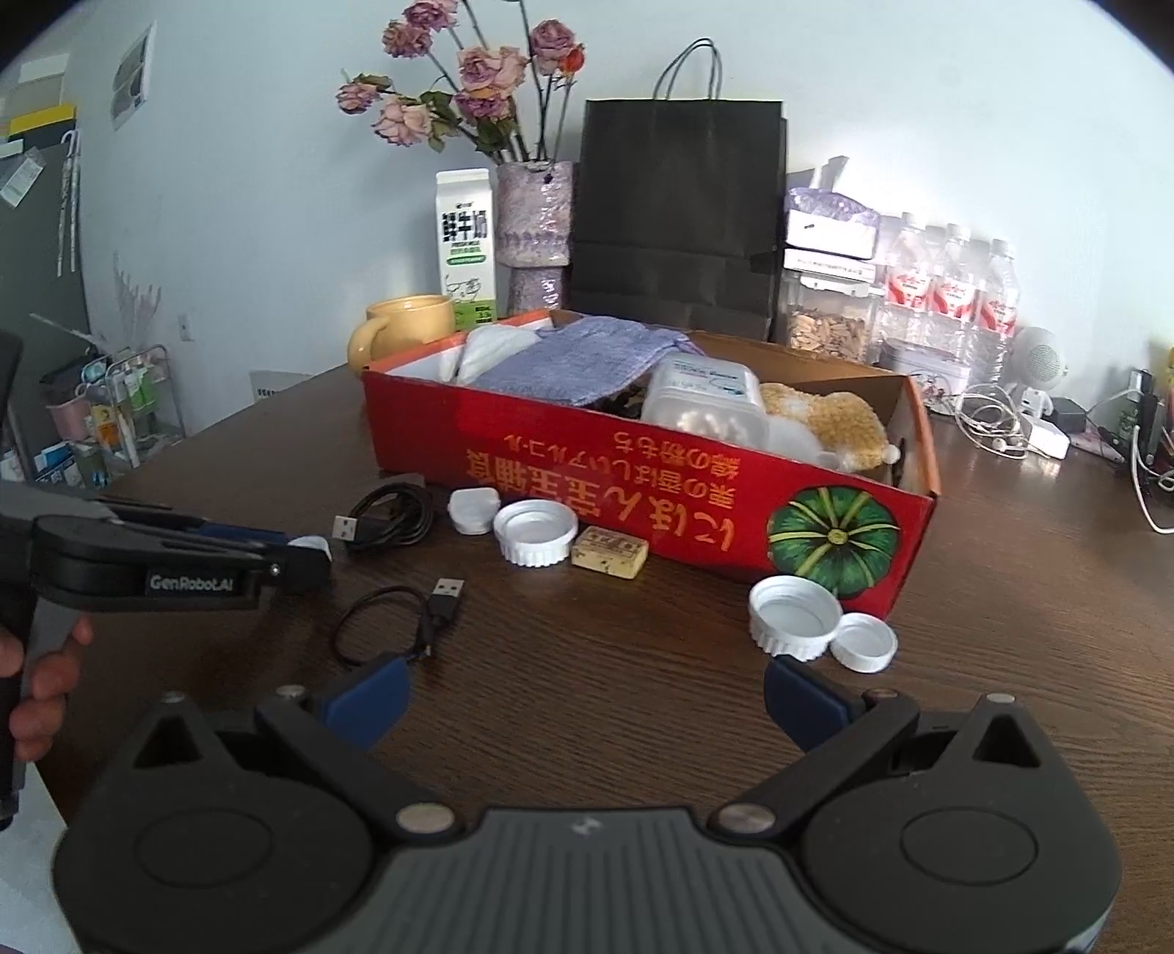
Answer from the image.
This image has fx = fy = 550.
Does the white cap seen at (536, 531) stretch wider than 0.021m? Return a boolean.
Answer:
true
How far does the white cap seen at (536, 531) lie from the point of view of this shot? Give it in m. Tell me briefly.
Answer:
Maybe 0.275m.
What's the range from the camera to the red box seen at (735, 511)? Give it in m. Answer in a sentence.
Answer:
The camera is 0.241m from the red box seen at (735, 511).
